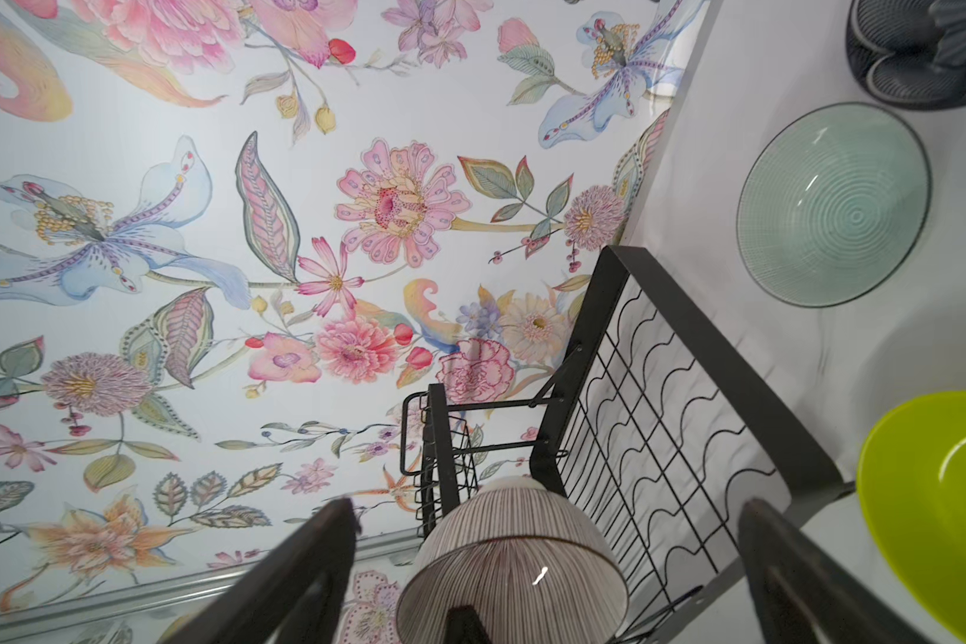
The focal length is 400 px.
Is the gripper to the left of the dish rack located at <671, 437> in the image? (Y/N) Y
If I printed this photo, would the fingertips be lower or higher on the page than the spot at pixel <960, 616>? higher
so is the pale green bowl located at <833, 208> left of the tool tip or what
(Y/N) N
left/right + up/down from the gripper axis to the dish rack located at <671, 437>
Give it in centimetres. right 14.0 / down 21.8
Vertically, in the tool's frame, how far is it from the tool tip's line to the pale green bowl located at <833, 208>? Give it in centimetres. up 1.7
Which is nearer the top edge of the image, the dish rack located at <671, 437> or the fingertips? the dish rack located at <671, 437>
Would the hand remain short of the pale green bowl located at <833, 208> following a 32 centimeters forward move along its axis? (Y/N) N
